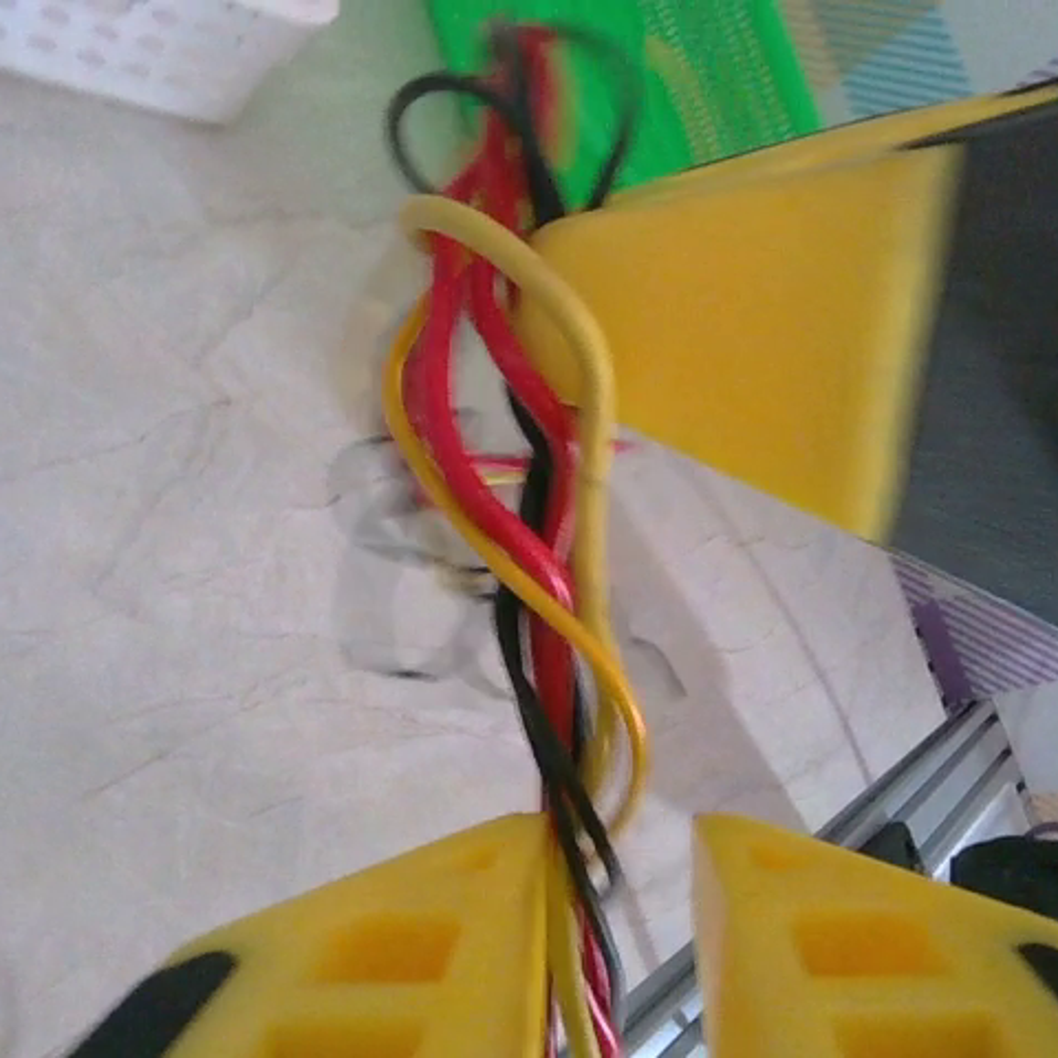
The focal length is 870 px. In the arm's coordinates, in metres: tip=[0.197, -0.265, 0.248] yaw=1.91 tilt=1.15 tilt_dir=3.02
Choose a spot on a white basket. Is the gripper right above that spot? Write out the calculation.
White basket: pixel (175, 56)
Going straight down, the gripper lands at: (29, 945)
Offset right in the image ≈ -0.048 m, after correcting for the viewing angle (in raw pixels, the point is right of the landing spot)
Offset up in the image ≈ 0.286 m
Image right, in the arm's axes = (cos(yaw), sin(yaw)) = (cos(1.91), sin(1.91)) = (-0.333, 0.943)
Image up, in the arm's axes = (-sin(yaw), cos(yaw)) = (-0.943, -0.333)
Move = offset right × image right + offset up × image up = -0.048 × (-0.333, 0.943) + 0.286 × (-0.943, -0.333) = (-0.254, -0.141) m
Target = tip + move = (0.197, -0.265) + (-0.254, -0.141) = (-0.057, -0.406) m
Distance to move = √((-0.254)² + (-0.141)²) = 0.291 m
Lined up (within 0.02 m)? 0.291 ≥ 0.02, so no
